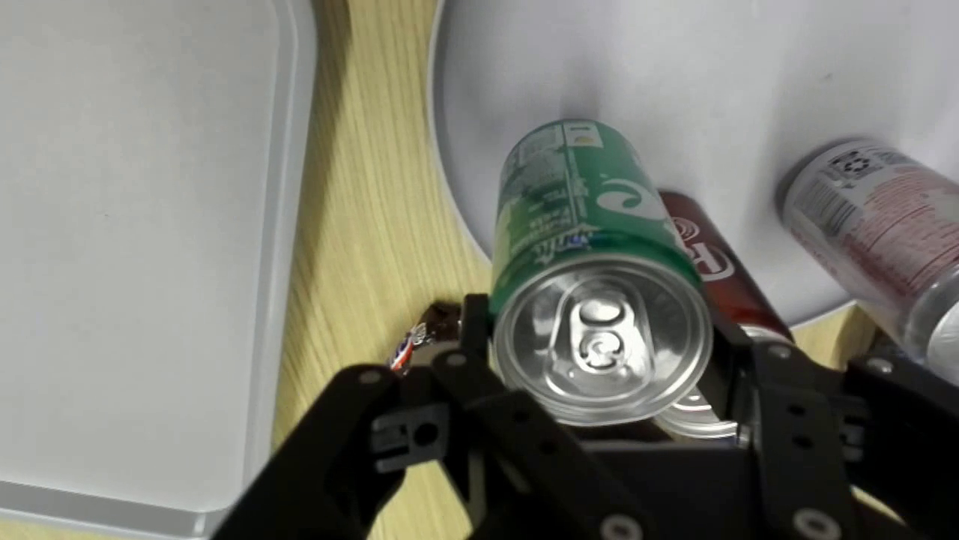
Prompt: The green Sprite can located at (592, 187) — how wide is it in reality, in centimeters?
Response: approx. 5.2 centimeters

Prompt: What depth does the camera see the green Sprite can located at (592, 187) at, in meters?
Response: approx. 0.158 meters

